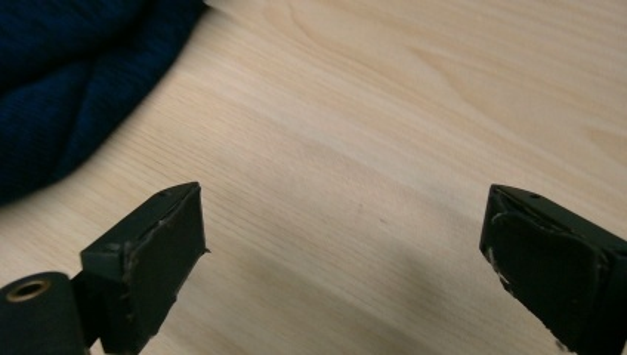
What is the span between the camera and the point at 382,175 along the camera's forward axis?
0.134m

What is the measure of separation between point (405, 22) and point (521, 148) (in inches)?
3.34

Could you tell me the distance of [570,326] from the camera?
0.212ft

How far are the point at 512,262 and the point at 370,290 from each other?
5.1cm

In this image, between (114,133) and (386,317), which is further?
(114,133)

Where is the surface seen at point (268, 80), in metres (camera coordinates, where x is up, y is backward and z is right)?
(0.045, -0.151, -0.021)

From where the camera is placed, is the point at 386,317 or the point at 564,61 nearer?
the point at 386,317

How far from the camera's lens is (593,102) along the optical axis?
0.150 metres

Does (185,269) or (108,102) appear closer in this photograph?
(185,269)

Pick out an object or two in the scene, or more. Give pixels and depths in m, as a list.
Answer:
- navy cloth [73, 82]: 0.130 m

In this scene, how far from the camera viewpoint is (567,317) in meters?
0.065

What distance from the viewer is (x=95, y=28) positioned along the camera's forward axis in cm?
13.5

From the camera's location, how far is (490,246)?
8.6 centimetres

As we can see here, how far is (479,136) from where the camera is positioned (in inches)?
5.58

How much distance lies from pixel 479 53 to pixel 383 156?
7.9cm

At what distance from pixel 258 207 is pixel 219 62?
76 mm

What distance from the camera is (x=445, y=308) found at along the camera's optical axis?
0.375 feet

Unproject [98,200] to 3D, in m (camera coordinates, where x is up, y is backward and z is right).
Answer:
(-0.009, -0.127, -0.085)
